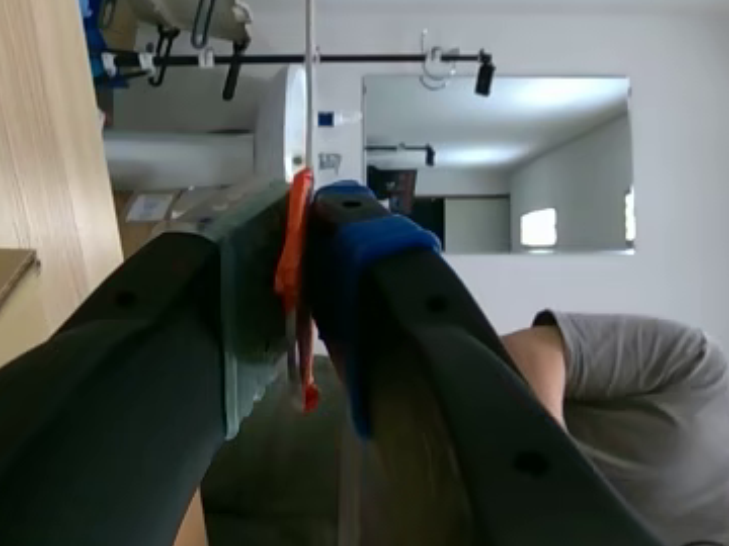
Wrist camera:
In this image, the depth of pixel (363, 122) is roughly 8.0 feet.
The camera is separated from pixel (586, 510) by 0.2 feet.
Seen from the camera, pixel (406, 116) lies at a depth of 8.6 feet.
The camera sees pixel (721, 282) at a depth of 7.8 feet.
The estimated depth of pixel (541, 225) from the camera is 9.3 feet.
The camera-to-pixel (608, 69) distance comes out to 7.8 feet.
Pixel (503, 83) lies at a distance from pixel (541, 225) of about 2.1 feet.
